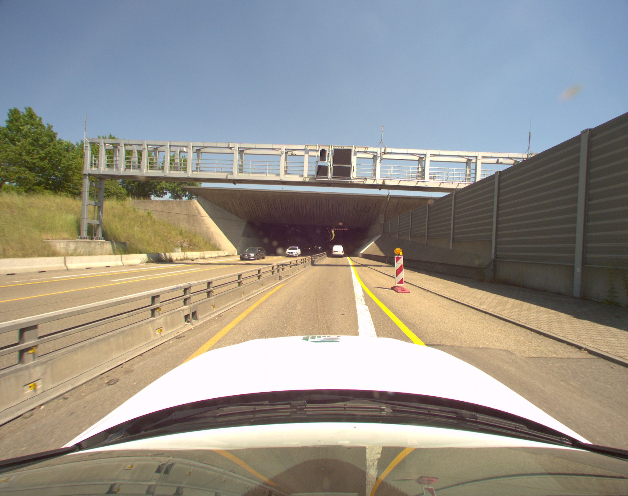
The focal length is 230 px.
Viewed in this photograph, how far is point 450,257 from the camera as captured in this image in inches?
584

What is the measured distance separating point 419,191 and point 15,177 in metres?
32.5

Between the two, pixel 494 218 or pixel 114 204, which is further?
pixel 114 204

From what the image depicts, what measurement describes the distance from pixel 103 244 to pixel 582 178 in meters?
28.7

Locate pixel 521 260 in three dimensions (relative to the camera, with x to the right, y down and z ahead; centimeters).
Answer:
(862, 58, 998)

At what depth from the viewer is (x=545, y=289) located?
28.6 ft

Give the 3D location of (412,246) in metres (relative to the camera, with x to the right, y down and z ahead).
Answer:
(8.69, -0.03, 21.73)

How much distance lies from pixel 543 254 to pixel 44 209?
33.3 meters

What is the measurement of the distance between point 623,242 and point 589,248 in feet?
2.85

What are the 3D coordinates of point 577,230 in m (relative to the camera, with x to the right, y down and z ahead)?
(8.42, -0.50, 7.63)

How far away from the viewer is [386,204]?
35664mm

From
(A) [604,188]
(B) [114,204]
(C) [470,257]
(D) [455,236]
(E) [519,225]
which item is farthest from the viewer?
(B) [114,204]

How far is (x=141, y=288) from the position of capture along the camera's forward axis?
8.70 metres

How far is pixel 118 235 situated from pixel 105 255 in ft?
11.1

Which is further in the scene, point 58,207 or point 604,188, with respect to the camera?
point 58,207

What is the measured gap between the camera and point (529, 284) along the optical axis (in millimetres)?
9429

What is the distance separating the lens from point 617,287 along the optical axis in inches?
256

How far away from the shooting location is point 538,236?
362 inches

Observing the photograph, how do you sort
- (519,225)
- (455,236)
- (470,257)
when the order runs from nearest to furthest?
1. (519,225)
2. (470,257)
3. (455,236)

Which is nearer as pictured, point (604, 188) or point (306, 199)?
point (604, 188)

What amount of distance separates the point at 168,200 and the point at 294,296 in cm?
3467

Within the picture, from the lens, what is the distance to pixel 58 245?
16.2m

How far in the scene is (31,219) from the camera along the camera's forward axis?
17734 millimetres
